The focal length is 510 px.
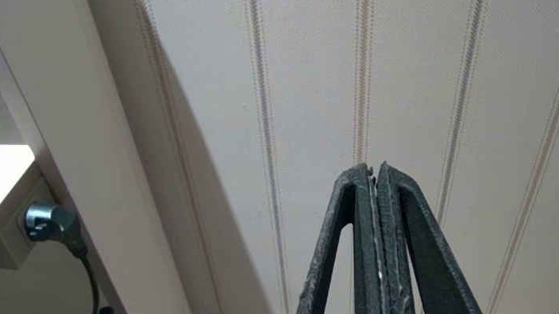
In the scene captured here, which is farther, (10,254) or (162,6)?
(162,6)

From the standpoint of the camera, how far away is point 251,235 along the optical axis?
30.44 inches

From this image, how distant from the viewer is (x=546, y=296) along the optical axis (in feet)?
2.436

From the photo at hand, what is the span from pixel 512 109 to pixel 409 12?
168mm

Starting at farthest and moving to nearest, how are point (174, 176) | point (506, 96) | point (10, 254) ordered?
point (174, 176) → point (506, 96) → point (10, 254)

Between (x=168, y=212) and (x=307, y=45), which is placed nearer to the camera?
(x=307, y=45)

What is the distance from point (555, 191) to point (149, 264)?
541 millimetres

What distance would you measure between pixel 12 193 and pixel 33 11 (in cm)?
15.6

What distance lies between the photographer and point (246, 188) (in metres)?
0.716

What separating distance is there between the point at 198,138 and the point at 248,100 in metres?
0.092

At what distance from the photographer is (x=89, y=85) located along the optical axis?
55.7cm

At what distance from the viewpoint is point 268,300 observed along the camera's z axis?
0.874m

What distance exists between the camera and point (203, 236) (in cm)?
79.4

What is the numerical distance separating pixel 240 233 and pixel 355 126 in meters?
0.262

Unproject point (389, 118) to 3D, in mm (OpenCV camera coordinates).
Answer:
(133, -46, 608)

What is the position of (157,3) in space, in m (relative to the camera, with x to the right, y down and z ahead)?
(-0.127, -0.162, 0.572)

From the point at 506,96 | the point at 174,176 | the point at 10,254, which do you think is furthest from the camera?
the point at 174,176

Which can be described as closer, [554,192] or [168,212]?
[554,192]

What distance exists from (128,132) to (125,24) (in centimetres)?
12.9

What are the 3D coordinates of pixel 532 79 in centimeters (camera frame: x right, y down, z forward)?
(27.8, -8.5, 54.3)

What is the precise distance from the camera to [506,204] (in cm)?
65.2

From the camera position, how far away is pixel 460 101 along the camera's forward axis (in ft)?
1.894

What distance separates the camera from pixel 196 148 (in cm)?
68.6
